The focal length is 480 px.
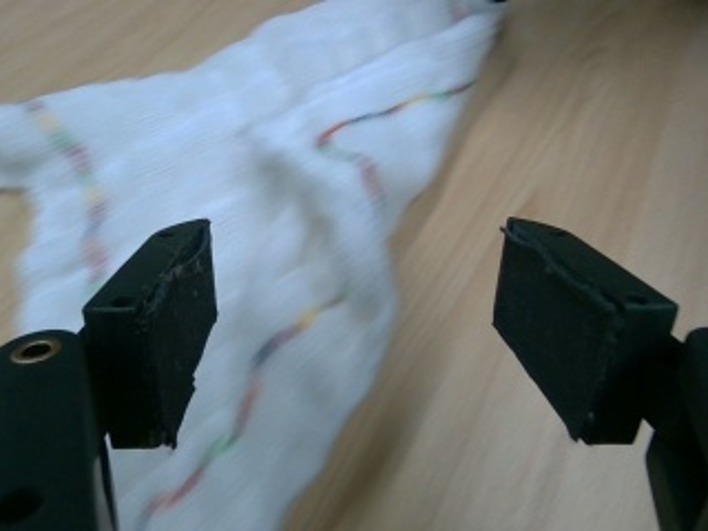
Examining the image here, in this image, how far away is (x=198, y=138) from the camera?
0.713ft

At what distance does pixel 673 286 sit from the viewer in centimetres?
18.2

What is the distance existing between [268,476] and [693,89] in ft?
0.861

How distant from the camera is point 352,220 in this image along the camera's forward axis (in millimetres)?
186

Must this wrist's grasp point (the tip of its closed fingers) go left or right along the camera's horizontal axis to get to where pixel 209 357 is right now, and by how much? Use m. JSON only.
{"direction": "left", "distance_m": 0.049}

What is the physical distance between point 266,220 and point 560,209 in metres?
0.120

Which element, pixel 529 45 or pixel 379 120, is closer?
pixel 379 120

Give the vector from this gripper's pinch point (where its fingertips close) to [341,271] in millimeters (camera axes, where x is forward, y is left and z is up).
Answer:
(71, 3, -7)

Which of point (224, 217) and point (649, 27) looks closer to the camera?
point (224, 217)

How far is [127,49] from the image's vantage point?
262 mm

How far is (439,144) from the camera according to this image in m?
0.220

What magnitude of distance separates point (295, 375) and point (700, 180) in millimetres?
188

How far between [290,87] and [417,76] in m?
0.060

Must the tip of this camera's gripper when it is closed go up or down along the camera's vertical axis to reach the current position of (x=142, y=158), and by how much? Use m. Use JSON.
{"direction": "up", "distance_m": 0.044}

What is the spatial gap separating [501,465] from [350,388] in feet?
0.168

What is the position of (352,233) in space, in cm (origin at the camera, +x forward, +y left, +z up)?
(18.4, 0.1, 1.2)

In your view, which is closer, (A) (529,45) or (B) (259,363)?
(B) (259,363)

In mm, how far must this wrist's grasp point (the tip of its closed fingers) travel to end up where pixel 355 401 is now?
69

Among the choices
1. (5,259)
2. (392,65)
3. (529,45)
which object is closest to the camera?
(5,259)

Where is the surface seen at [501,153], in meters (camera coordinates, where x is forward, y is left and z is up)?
(0.218, -0.065, 0.050)

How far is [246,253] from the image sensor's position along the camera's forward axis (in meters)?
0.183

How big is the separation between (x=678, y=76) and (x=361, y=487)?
250mm

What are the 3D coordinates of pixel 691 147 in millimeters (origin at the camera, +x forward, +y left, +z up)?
(221, -150, 53)

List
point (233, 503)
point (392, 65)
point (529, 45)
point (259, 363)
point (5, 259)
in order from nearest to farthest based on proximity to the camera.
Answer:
point (233, 503) → point (259, 363) → point (5, 259) → point (392, 65) → point (529, 45)

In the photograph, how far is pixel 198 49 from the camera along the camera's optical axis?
0.859 feet

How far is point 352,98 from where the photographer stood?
0.706ft

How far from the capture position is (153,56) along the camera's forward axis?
0.848ft
